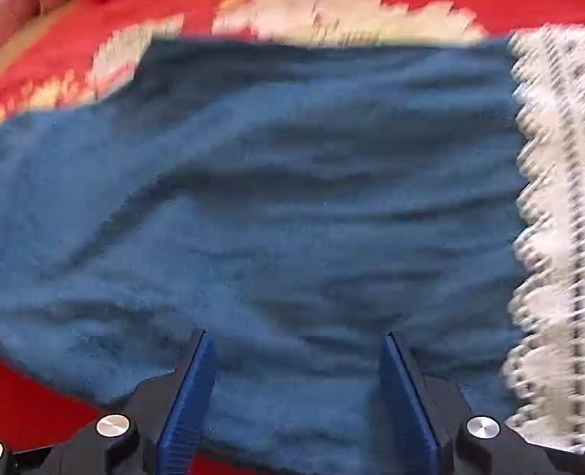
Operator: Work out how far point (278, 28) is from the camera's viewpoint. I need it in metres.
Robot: 0.314 metres.
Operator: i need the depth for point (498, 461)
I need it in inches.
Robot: 2.5 inches.
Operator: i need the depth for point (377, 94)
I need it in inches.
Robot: 6.7 inches.
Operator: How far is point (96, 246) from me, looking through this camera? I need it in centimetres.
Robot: 17.8 centimetres.
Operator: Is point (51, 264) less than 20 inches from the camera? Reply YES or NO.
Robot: YES.
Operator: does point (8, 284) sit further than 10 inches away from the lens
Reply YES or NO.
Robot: NO.
